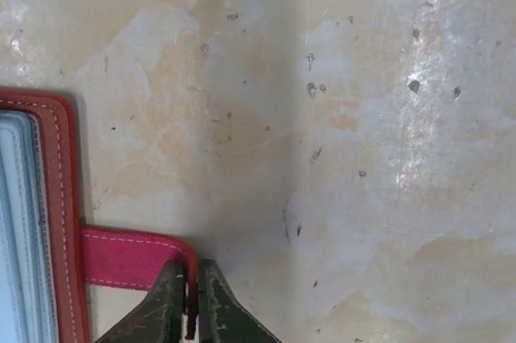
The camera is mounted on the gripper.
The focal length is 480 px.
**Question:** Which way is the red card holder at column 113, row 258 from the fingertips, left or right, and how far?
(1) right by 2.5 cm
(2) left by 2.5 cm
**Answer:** 2

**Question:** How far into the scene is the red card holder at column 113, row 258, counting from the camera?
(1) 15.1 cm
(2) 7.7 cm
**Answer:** 1

